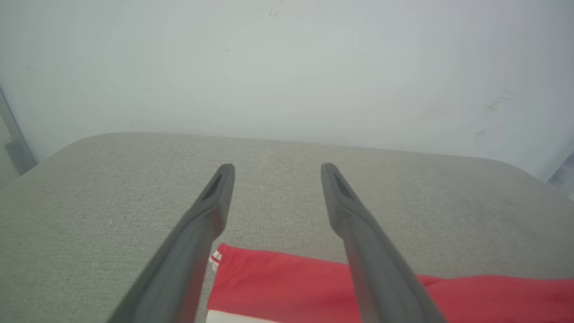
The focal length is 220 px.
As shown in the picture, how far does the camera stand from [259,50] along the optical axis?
0.555 metres

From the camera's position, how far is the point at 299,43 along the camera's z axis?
553 millimetres

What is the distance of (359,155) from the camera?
47.3 cm

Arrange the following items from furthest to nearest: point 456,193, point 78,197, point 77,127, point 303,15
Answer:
1. point 77,127
2. point 303,15
3. point 456,193
4. point 78,197

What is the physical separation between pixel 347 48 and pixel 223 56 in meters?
0.320

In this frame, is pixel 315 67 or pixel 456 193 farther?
pixel 315 67

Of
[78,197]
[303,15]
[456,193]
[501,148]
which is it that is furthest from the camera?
[501,148]

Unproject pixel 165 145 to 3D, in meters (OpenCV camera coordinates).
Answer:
(-0.233, -0.015, 0.424)

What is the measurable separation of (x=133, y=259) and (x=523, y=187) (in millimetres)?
711

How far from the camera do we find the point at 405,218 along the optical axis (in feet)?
1.026

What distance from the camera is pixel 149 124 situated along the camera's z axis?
2.085 feet

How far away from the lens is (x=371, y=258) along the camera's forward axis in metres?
0.062

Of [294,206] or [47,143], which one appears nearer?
[294,206]

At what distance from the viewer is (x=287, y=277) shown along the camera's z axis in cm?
20.9

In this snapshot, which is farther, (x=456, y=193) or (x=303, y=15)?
(x=303, y=15)

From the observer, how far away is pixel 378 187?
37.3cm

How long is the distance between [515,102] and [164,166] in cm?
101.9

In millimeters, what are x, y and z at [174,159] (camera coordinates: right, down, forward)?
(-193, 12, 379)

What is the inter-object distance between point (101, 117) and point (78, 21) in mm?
249

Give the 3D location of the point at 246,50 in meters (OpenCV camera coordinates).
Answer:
(-0.099, -0.261, 0.552)

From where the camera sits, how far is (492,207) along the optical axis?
36.5 cm

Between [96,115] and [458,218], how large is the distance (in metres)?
0.884

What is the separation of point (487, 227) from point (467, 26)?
0.538 metres
